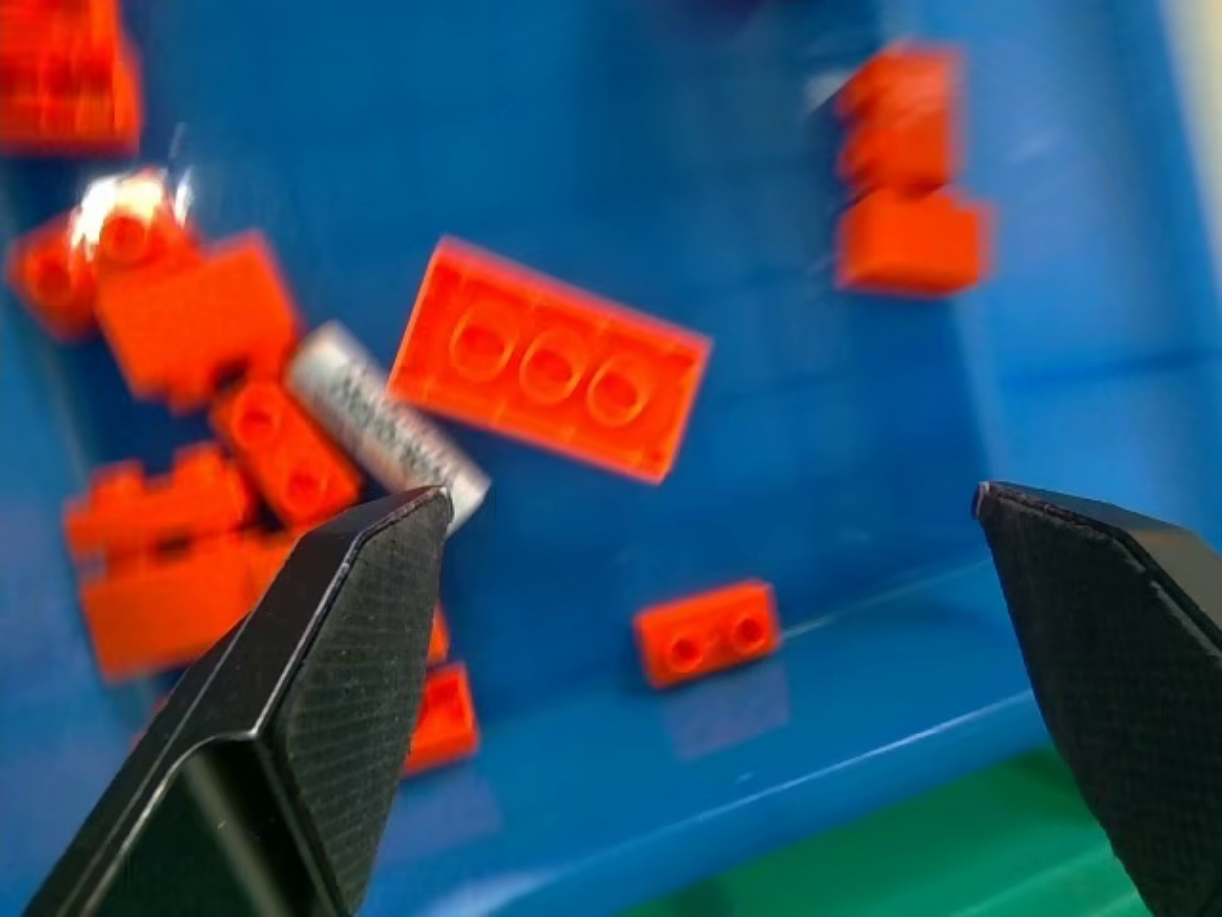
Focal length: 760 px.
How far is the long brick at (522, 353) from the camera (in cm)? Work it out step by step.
Physical size ≈ 6.2 cm
Edge pixels: (411, 316), (692, 409)
Size in pixels = √((692 − 411)² + (409 − 316)²) = 296 px
Distance from the camera = focal length × physical size ÷ size in pixels = 760 × 6.2 ÷ 296 = 15.9 cm
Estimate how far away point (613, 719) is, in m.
0.160
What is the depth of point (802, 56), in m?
0.186
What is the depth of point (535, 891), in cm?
11.3
